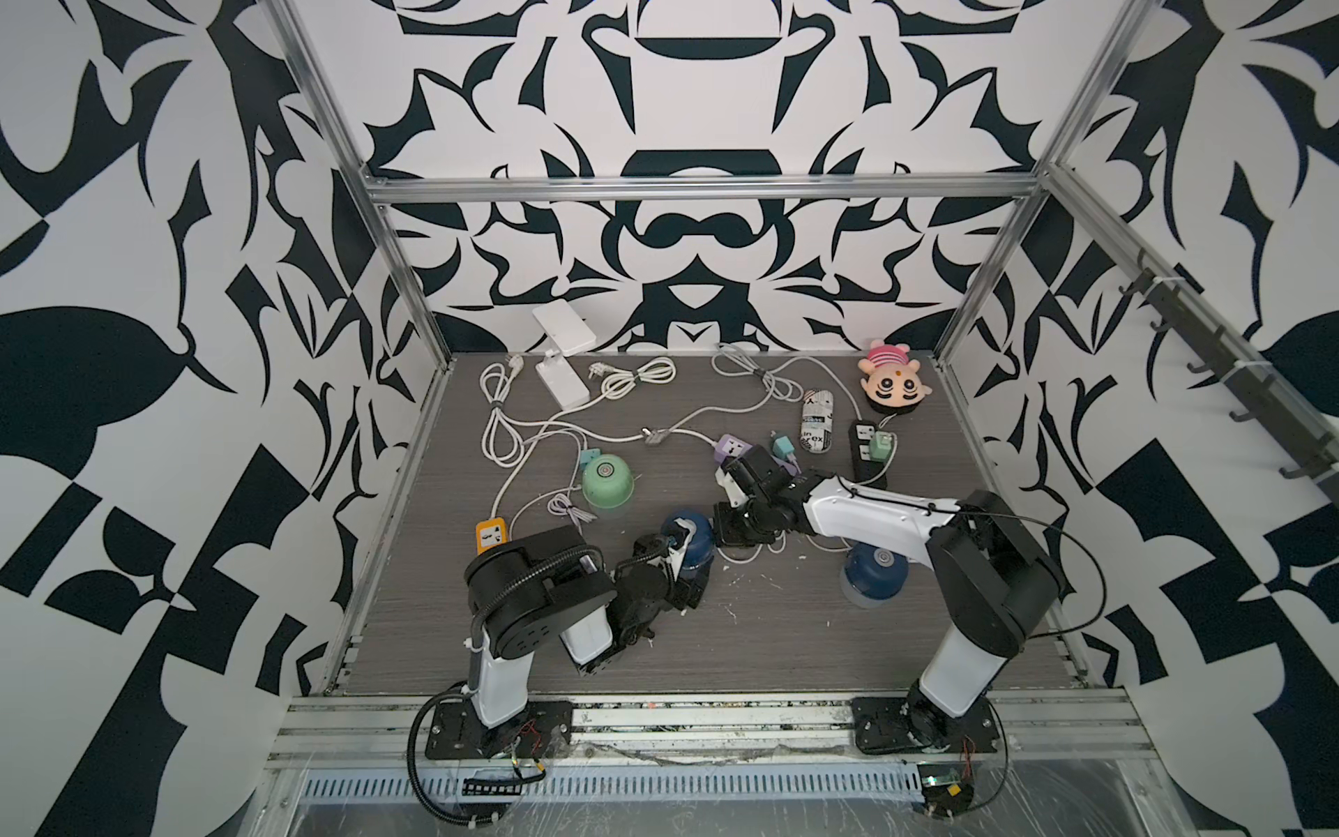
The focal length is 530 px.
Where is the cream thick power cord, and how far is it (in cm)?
(655, 436), 104.9 cm
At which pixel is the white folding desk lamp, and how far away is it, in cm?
(568, 335), 91.0 cm
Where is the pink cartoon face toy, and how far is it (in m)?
(891, 382), 1.065 m
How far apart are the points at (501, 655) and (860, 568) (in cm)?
54.7
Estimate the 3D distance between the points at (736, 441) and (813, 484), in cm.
37.9
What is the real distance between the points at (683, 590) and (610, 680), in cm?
17.2
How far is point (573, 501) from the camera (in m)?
0.975
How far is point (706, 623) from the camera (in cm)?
85.3
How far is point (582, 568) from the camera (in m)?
0.571
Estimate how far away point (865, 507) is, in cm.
58.7
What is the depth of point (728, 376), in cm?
118.1
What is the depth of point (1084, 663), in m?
0.860
